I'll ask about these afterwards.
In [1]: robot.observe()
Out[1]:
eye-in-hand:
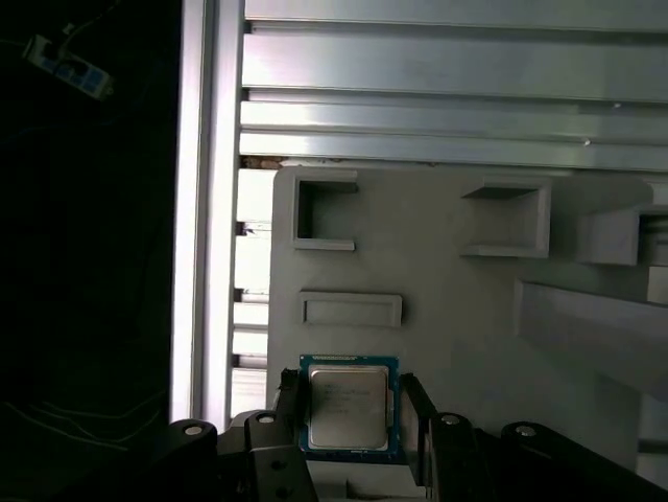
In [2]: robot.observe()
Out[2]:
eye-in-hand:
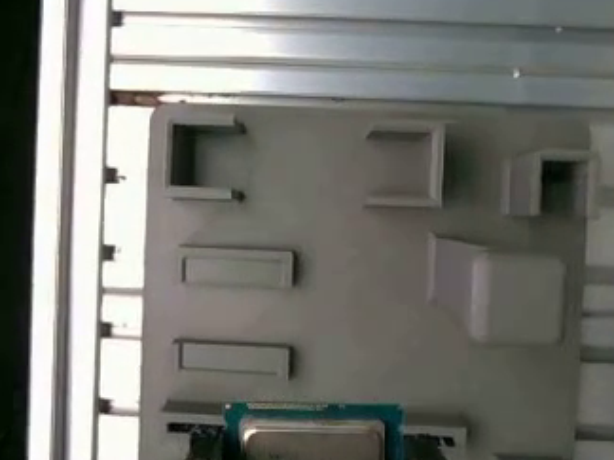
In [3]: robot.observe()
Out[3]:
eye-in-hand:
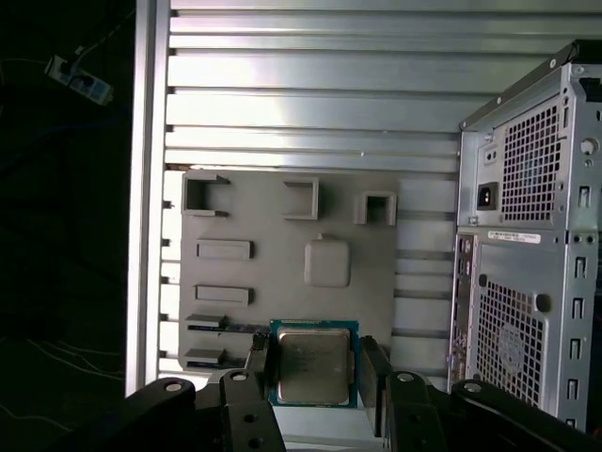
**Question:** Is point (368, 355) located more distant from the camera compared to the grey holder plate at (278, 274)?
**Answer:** nope

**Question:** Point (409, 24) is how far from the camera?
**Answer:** Point (409, 24) sits about 367 mm away.

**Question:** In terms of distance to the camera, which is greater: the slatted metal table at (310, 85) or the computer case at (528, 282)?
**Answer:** The slatted metal table is more distant.

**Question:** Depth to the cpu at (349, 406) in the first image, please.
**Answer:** I'd estimate 154 mm.

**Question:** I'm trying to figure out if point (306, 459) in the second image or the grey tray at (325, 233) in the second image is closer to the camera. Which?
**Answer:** Pretty sure it's point (306, 459) in the second image.

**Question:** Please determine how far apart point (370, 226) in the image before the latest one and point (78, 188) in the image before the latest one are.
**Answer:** Looks like 151 mm.

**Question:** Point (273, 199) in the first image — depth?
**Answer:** Looks like 241 mm.

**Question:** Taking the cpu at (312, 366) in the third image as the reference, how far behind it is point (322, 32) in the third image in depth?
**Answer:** By about 220 mm.

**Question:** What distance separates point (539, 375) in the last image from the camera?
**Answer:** Looks like 221 mm.

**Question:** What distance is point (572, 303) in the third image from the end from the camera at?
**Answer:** I'd estimate 179 mm.

